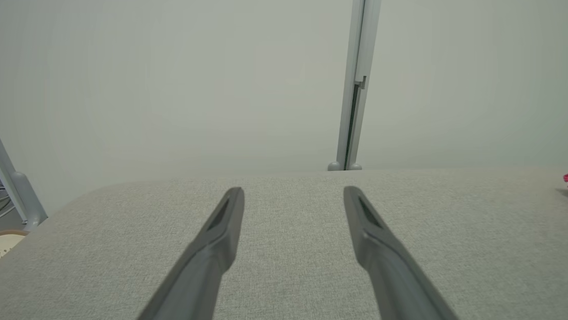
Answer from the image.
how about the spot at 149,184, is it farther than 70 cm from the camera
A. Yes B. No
B
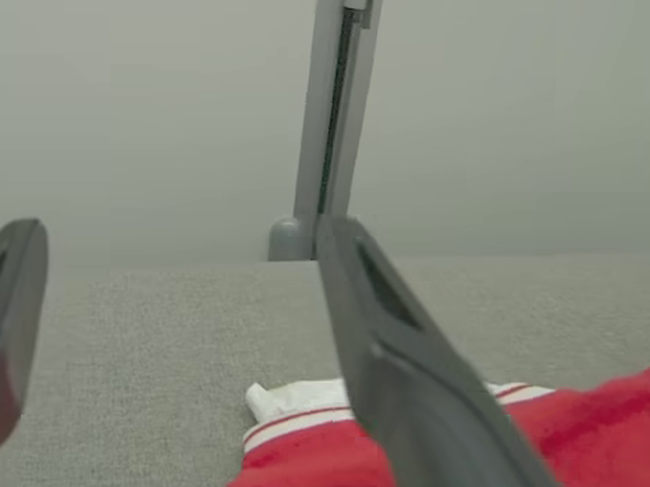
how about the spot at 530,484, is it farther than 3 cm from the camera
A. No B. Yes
B
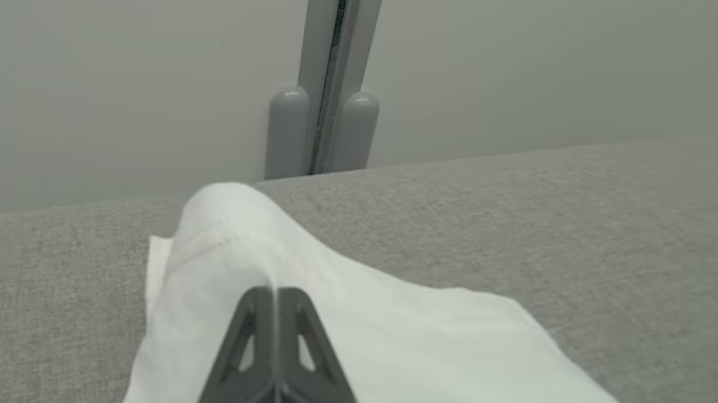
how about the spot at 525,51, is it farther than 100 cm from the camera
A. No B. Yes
A
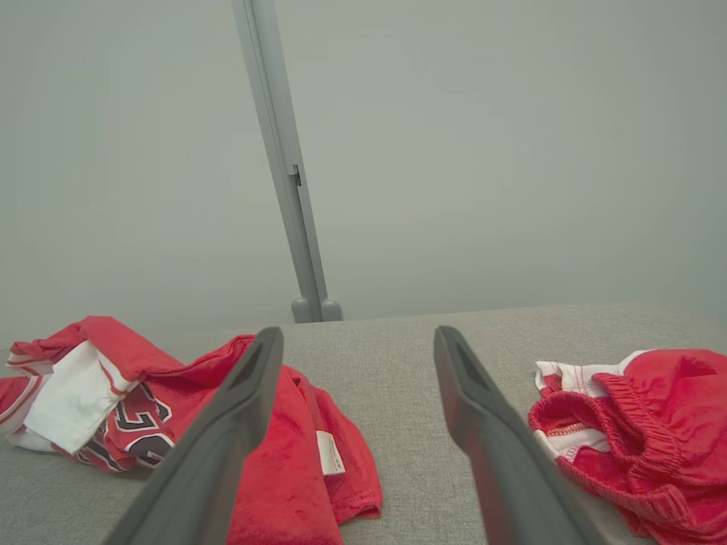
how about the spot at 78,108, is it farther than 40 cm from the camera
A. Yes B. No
A
